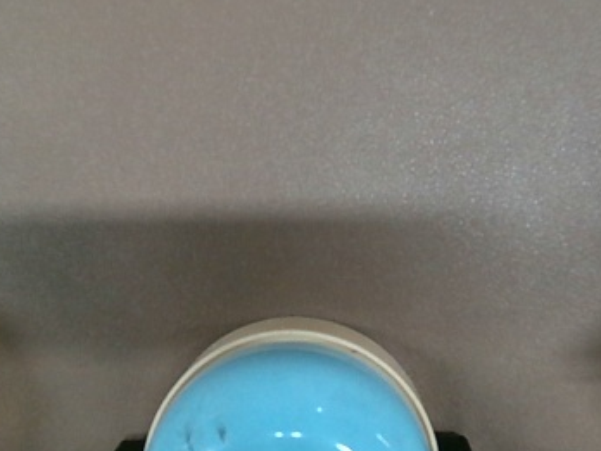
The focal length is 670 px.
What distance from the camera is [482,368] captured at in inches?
5.79

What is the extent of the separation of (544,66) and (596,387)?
72 mm

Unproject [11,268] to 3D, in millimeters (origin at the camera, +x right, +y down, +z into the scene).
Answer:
(-66, 10, 156)

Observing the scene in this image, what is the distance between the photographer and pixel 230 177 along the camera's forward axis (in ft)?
0.49

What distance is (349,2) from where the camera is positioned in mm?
148

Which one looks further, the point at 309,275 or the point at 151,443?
the point at 309,275

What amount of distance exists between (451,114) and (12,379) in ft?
0.38

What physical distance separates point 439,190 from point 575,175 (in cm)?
3.0

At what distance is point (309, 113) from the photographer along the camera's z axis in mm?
149

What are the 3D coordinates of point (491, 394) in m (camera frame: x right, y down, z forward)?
(0.043, 0.038, 0.147)

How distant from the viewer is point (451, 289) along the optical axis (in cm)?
14.8

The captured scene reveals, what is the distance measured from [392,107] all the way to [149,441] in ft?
0.28

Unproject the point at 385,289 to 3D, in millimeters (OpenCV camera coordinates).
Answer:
(19, 14, 149)

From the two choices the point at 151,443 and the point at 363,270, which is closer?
the point at 151,443

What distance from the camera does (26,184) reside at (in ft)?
0.51

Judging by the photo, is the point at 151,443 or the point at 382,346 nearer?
the point at 151,443

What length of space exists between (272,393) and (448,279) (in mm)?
50

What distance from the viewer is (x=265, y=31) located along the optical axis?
0.491 feet

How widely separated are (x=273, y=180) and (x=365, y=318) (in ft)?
0.12

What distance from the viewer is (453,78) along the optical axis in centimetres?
14.7

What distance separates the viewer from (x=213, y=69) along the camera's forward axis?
5.94 inches
